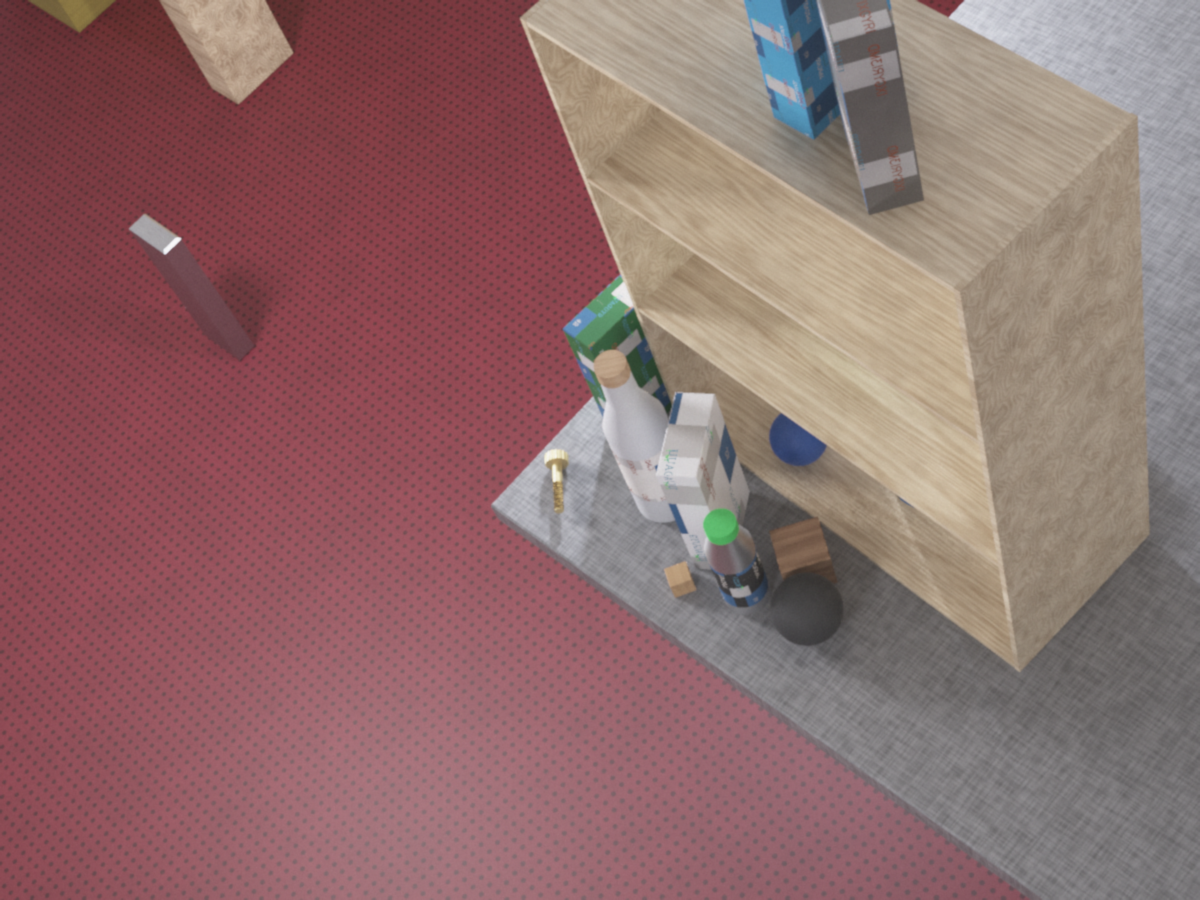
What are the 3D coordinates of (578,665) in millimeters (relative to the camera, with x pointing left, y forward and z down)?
(31, 2788, 310)

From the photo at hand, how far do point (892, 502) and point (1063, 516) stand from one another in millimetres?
266

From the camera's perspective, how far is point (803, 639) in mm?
1739

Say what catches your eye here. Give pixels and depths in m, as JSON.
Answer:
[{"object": "bottle", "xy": [735, 563], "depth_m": 1.731}]

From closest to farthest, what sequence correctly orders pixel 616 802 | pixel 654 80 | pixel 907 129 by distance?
pixel 907 129
pixel 654 80
pixel 616 802

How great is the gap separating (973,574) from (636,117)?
519mm

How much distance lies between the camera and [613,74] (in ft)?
4.691

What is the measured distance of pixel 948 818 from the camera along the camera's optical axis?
1.657 m

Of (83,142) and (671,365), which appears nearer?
(671,365)

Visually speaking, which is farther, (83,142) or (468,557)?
(83,142)

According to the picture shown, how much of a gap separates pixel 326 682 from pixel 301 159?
1.061 m

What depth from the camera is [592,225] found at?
10.575 ft

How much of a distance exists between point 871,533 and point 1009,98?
1.925ft

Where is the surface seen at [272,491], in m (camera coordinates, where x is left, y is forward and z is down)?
(0.523, 3.093, 0.066)

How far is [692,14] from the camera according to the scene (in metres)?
1.442

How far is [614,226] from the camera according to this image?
66.89 inches

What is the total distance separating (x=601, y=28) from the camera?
145.8 cm

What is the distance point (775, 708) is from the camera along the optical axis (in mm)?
1754
